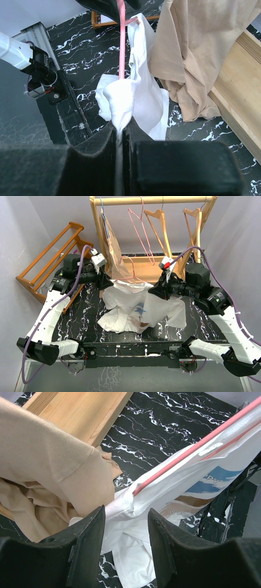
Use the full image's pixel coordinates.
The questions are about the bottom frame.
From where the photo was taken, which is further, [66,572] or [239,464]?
[239,464]

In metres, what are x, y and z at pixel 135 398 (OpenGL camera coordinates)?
(0.017, 0.337, -0.590)

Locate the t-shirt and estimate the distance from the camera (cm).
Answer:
(179, 478), 18.3 cm

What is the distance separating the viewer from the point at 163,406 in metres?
0.596

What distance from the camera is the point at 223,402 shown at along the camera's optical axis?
0.643 metres

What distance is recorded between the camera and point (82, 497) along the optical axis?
0.654 ft

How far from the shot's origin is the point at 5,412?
93 mm

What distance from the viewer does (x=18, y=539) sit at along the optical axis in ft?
1.309

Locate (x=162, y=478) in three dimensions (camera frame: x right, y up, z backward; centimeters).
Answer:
(3.0, 1.1, -15.5)

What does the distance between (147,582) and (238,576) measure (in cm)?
42.6

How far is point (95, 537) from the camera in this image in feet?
0.341

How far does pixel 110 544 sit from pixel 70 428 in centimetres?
38.4

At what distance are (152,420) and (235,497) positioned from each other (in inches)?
14.78

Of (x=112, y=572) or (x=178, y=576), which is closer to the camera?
(x=178, y=576)

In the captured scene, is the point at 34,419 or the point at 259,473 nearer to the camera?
the point at 34,419

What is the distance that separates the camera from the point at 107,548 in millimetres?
382

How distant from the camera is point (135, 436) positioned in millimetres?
540

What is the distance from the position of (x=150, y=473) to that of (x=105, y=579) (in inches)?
13.78
